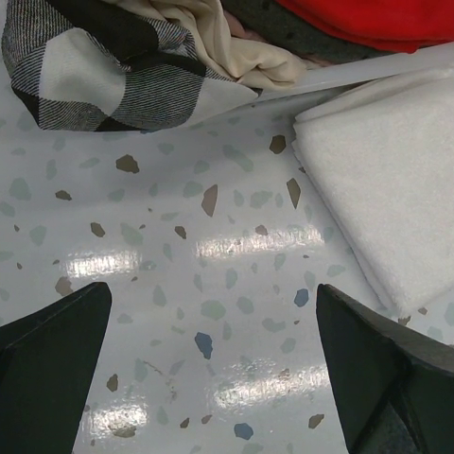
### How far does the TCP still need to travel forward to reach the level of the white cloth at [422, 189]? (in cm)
Close to 15.0 centimeters.

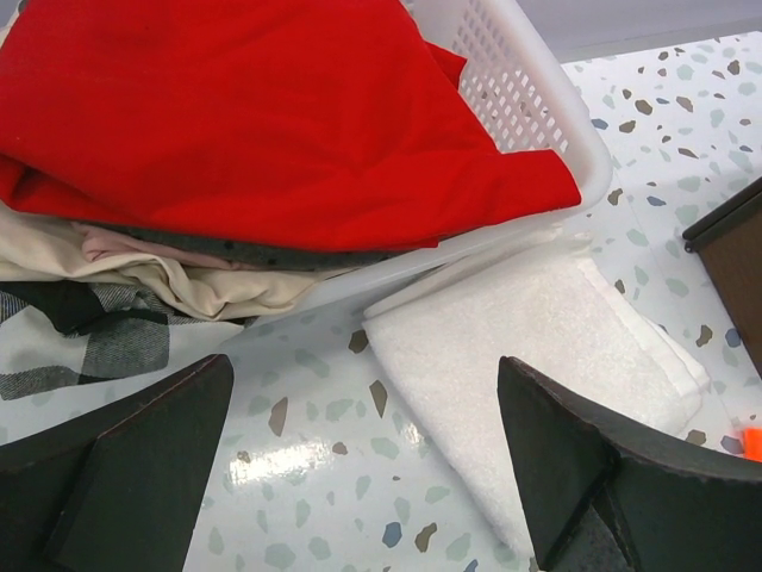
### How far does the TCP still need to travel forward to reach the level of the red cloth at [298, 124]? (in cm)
Close to 17.7 centimeters.

